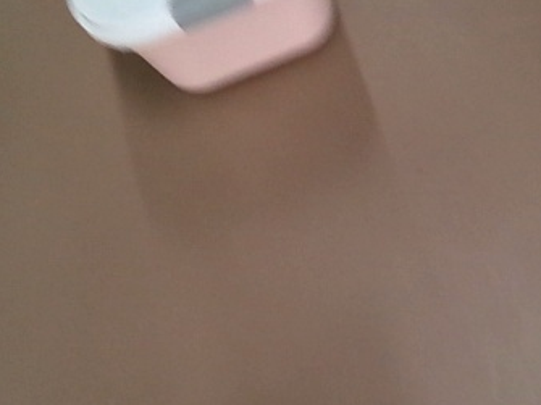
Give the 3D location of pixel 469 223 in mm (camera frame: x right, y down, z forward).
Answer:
(185, 19, 567)

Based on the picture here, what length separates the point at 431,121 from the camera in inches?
23.97

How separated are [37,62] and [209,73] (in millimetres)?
249

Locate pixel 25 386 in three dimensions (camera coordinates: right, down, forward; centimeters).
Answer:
(-24.4, 18.6, 65.1)

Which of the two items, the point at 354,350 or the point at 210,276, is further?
the point at 210,276

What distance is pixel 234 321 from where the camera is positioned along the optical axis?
605mm

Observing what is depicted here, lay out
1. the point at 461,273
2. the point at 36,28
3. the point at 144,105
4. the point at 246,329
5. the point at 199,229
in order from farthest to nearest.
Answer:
the point at 36,28
the point at 144,105
the point at 199,229
the point at 246,329
the point at 461,273

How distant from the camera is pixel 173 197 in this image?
0.67m

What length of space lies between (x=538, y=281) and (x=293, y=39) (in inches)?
12.91

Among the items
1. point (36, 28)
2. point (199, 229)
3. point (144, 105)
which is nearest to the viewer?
point (199, 229)

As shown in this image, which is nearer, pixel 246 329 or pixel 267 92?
pixel 246 329

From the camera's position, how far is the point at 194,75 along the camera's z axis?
631mm

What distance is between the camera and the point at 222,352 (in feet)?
1.97

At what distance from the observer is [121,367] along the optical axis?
0.63 metres

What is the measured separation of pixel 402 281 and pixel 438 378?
0.310 feet

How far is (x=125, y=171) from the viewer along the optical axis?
693 millimetres

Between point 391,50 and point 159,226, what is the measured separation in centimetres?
29.9

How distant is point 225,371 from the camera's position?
593 millimetres

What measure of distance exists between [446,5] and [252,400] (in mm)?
440

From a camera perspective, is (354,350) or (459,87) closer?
(354,350)

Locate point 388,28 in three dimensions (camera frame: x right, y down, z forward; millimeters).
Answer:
(123, -181, 655)

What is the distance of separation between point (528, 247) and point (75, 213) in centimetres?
46.4

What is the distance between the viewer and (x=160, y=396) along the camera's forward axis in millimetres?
605
